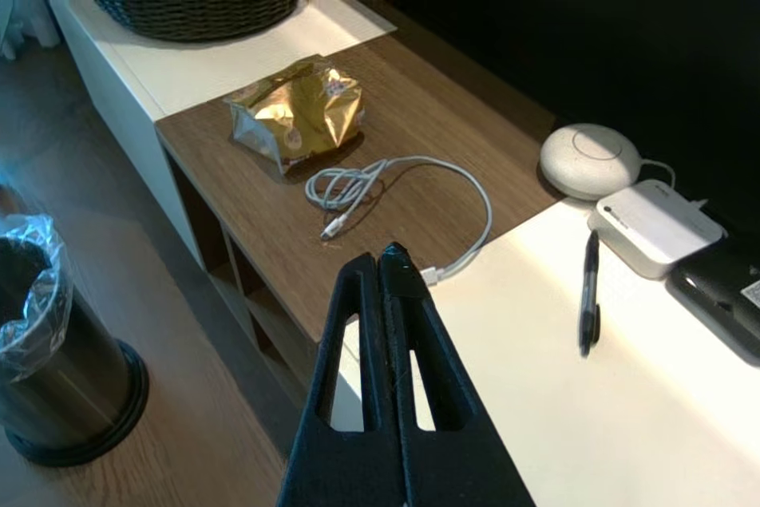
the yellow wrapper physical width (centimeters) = 10.2
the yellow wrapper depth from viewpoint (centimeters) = 54.7
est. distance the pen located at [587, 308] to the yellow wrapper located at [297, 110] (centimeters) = 35.0
